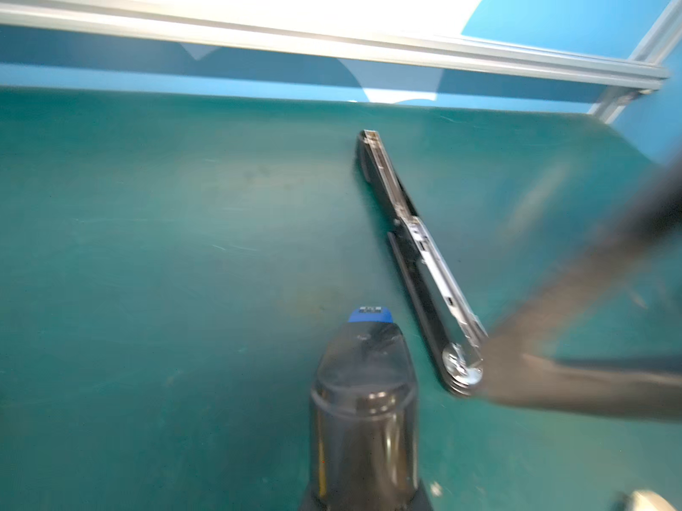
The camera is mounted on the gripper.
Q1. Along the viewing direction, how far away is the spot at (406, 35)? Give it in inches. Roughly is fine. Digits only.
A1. 15

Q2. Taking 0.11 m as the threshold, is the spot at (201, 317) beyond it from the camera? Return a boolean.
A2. True

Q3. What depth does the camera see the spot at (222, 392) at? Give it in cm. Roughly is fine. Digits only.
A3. 18

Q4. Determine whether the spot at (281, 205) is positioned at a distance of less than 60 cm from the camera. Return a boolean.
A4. True

